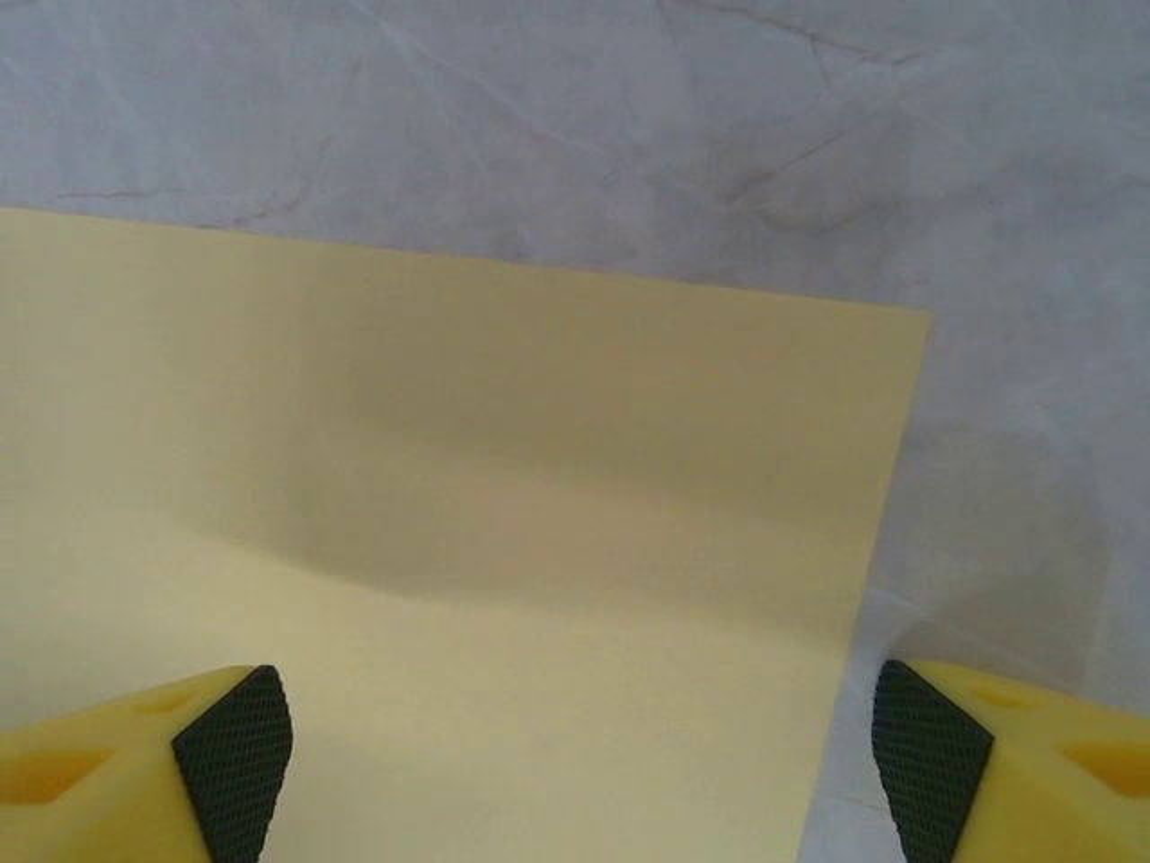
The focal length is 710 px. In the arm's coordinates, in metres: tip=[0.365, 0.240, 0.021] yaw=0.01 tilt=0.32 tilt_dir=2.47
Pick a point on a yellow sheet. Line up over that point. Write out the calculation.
Yellow sheet: at (536, 522)
Going straight down, the gripper lands at: (594, 657)
Error right in the image ≈ -0.008 m
Error up in the image ≈ 0.020 m
Image right, in the arm's axes = (cos(yaw), sin(yaw)) = (cos(0.01), sin(0.01)) = (1.000, 0.010)
Image up, in the arm's axes = (-sin(yaw), cos(yaw)) = (-0.010, 1.000)
Move = error right × image right + error up × image up = -0.008 × (1.000, 0.010) + 0.020 × (-0.010, 1.000) = (-0.008, 0.020) m
New position = tip + move = (0.365, 0.240) + (-0.008, 0.020) = (0.357, 0.260) m
Length of the move = √((-0.008)² + 0.020²) = 0.022 m
Lined up before the move (within 0.02 m)? 0.022 ≥ 0.02, so no
